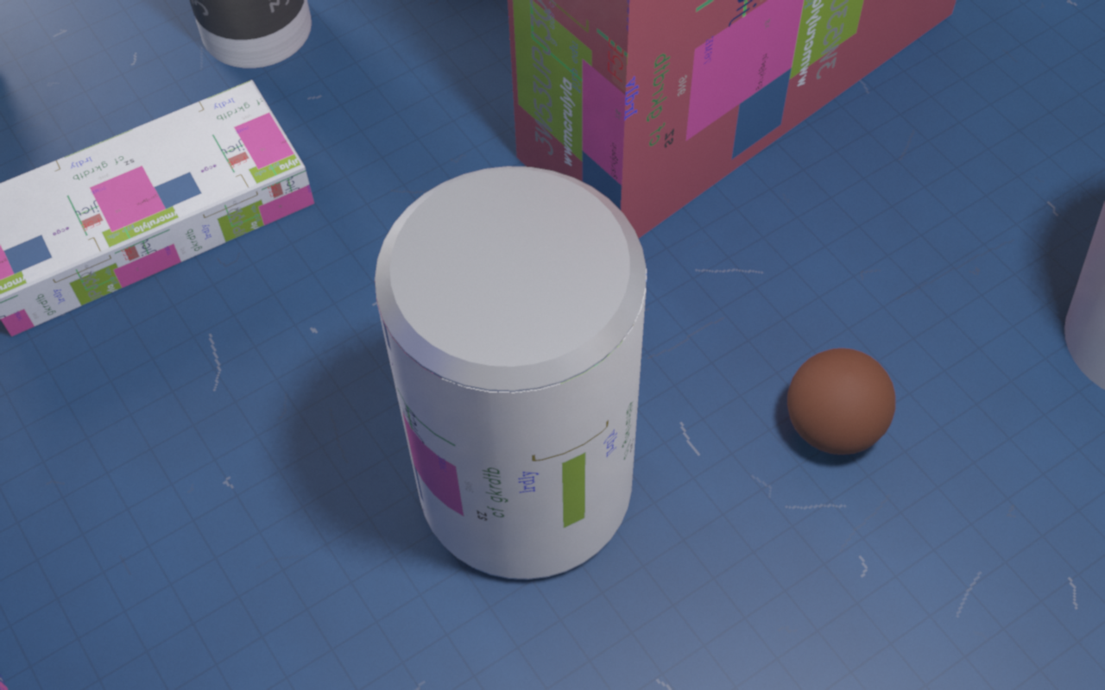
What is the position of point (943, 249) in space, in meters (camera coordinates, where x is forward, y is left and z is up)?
(0.494, -0.135, 0.033)

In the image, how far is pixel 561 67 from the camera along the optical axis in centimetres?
44.9

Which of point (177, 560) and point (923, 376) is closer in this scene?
point (177, 560)

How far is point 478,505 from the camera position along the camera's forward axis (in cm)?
38.9

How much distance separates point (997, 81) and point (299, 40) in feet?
0.864

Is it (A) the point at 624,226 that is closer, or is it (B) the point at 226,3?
(A) the point at 624,226

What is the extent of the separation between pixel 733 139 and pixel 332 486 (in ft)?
0.594

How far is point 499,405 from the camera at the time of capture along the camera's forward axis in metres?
0.338

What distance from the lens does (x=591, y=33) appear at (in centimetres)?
42.0

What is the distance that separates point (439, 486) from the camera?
1.289ft

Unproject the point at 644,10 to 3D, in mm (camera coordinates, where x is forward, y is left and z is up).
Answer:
(402, -26, 94)

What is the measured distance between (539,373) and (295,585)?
14.3 centimetres

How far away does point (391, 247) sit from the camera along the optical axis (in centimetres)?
34.9

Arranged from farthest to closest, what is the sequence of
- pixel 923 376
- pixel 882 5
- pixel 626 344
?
pixel 882 5, pixel 923 376, pixel 626 344

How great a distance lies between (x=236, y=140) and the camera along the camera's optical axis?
1.628 feet

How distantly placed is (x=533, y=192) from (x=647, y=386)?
0.127 meters

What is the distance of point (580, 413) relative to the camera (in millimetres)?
350

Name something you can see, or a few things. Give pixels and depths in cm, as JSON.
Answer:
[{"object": "ball", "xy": [841, 401], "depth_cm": 42.8}]
